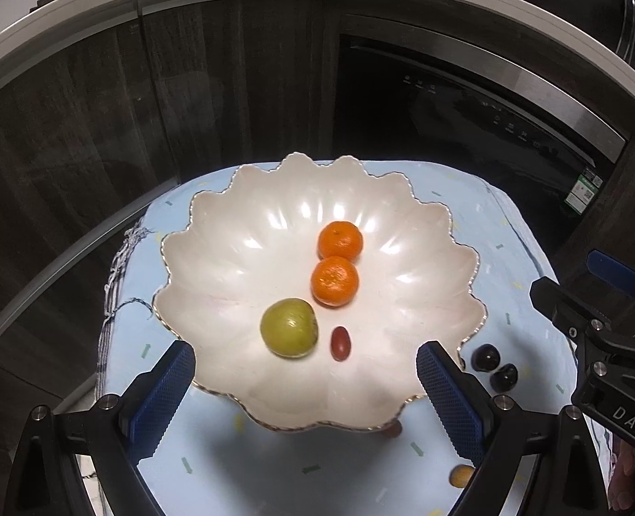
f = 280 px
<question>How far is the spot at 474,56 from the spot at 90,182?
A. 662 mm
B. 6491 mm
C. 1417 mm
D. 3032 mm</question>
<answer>A.</answer>
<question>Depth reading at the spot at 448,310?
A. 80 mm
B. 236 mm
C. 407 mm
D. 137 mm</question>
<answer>B.</answer>
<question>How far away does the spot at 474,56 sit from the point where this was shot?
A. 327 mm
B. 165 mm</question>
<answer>A.</answer>
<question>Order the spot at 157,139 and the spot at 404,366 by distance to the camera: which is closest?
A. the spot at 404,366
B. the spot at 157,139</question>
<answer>A.</answer>
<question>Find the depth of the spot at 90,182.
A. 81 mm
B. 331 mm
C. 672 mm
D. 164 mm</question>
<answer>B.</answer>
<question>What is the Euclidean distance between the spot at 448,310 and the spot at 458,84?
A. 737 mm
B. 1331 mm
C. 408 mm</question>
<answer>C.</answer>
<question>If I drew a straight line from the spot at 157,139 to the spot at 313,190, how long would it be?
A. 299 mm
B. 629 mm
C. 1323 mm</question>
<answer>A.</answer>
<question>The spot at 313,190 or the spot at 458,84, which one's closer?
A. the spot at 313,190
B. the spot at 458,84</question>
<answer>A.</answer>
